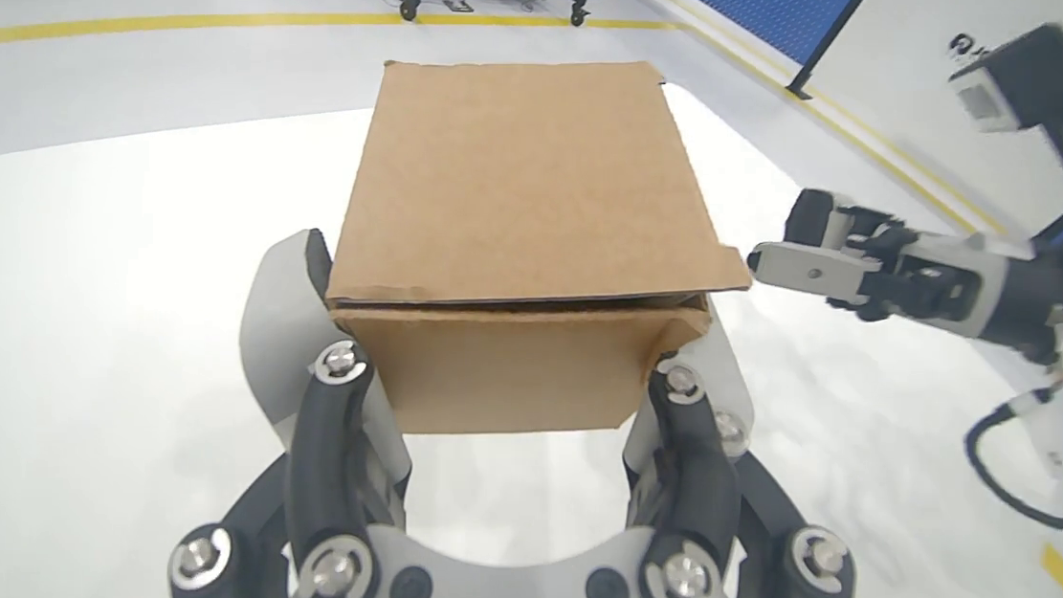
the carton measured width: 3 inches
